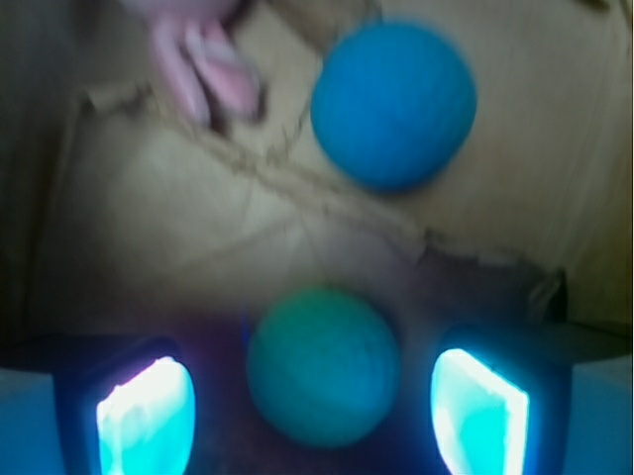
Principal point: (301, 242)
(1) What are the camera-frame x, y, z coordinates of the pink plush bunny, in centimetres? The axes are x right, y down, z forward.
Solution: (-2.7, -4.8, 8.2)
